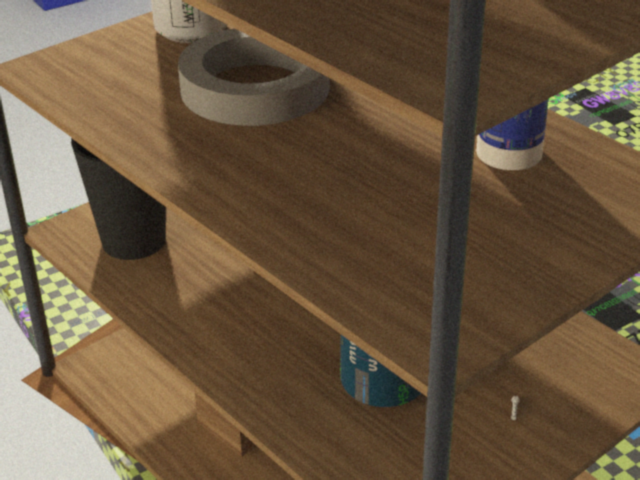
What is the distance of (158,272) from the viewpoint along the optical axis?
35.77 inches

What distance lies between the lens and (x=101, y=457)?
186.1 centimetres

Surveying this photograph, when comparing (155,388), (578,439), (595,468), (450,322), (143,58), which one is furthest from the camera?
(155,388)

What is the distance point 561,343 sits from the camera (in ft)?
2.728

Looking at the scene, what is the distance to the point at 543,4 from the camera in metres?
0.578

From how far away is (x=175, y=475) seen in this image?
0.937 metres

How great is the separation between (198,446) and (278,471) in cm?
7.6

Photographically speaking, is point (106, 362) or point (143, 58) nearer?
point (143, 58)

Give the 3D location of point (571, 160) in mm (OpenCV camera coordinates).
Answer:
(168, -53, 746)

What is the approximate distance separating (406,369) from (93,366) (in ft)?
1.751

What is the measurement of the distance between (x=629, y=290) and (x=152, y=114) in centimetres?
56.9

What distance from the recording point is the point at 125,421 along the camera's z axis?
98.9cm

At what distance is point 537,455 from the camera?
74.1cm

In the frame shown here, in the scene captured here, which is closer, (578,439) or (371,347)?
(371,347)

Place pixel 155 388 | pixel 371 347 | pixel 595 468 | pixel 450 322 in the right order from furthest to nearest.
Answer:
1. pixel 155 388
2. pixel 595 468
3. pixel 371 347
4. pixel 450 322

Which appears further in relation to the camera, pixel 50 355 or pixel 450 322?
pixel 50 355

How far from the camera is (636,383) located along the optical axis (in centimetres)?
79.6

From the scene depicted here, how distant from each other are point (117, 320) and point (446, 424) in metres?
0.372

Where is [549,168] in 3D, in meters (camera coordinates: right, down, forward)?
(0.152, -0.047, 0.739)

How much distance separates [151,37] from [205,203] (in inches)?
9.83

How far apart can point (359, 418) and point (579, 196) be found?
213mm

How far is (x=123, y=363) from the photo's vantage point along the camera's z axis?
1.051 metres

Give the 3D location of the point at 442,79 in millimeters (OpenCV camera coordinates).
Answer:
(56, -74, 513)
